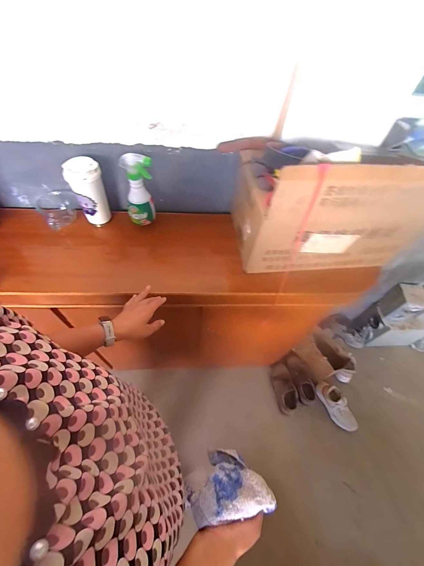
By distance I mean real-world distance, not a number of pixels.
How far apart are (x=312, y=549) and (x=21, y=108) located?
1.86 m

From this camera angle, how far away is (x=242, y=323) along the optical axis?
0.88 metres

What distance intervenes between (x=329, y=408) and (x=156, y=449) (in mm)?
1224

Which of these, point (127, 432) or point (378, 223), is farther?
point (378, 223)

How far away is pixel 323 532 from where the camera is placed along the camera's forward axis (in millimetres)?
1126

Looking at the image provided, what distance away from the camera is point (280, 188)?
470 mm

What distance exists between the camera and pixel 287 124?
64.6cm

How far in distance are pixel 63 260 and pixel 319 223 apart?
68.1cm

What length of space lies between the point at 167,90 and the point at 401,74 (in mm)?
543

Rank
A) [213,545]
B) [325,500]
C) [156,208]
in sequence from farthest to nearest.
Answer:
[325,500], [156,208], [213,545]

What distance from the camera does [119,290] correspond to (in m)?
0.67

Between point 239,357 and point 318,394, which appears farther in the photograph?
point 318,394

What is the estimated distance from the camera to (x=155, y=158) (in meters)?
0.71

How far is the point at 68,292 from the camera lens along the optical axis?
2.157ft

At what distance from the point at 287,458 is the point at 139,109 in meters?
1.54

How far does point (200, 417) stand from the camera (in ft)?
4.32

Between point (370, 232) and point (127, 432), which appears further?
point (370, 232)

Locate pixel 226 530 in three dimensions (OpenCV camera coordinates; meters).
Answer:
(0.022, 0.365, 0.370)

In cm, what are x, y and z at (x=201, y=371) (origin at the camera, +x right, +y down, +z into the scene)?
(-6.1, 49.7, 141.6)

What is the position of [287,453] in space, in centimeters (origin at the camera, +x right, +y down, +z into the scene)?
(37.6, 85.2, 125.4)

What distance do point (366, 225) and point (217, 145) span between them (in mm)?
443

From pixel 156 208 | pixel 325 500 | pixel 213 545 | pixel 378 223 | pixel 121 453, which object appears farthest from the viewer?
pixel 325 500

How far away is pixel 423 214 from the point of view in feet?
1.91
